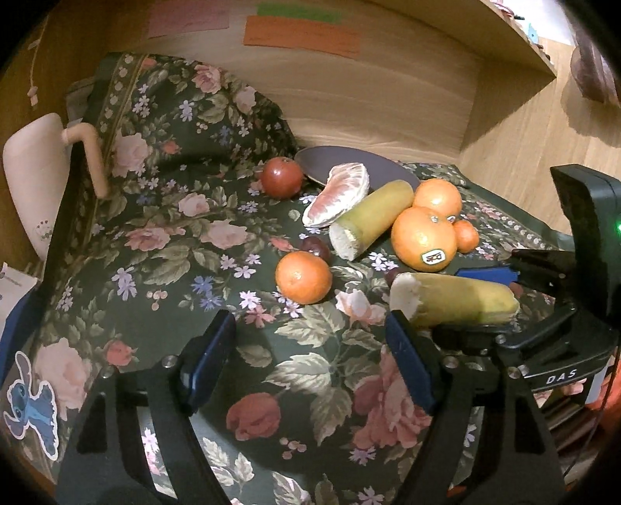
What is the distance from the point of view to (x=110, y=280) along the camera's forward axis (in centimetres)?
12.1

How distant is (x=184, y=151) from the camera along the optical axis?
24.5 centimetres

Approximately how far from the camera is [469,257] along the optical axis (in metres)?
0.22

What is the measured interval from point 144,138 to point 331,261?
258 millimetres

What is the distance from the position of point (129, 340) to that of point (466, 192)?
55.8 cm

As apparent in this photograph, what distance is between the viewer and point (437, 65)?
331 mm

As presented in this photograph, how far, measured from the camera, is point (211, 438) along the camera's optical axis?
7.9 centimetres

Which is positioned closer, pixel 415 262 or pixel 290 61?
pixel 415 262

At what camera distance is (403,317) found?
10.2 cm

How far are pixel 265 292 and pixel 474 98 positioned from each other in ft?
2.03

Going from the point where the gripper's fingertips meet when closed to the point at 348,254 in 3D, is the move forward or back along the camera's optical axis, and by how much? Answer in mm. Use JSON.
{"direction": "forward", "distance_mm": 54}

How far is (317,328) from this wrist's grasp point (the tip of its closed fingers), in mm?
11

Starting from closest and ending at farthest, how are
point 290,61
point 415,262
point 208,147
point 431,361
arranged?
point 431,361
point 415,262
point 208,147
point 290,61

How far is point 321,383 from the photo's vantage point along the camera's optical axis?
0.11 meters

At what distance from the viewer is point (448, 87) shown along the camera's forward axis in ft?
1.20

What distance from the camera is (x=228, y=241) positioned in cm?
18.4

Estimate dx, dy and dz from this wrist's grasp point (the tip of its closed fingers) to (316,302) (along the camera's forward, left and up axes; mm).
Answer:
(16, -4, 2)

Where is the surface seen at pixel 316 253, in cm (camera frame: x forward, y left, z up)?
(17.7, -0.5, -0.2)

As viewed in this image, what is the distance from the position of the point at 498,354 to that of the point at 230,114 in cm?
35.5

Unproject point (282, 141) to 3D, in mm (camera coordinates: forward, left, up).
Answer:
(368, 46, 181)

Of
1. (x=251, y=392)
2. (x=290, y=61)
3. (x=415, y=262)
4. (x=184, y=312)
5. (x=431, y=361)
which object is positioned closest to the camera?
(x=431, y=361)

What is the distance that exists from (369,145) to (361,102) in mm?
91

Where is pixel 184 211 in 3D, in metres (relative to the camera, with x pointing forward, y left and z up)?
(0.216, 0.128, 0.040)

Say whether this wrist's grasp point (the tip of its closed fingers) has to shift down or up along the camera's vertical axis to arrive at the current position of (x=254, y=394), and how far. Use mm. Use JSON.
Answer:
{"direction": "down", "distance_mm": 36}

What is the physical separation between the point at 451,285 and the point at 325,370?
0.09m

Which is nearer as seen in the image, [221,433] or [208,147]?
[221,433]

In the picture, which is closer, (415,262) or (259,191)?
(415,262)
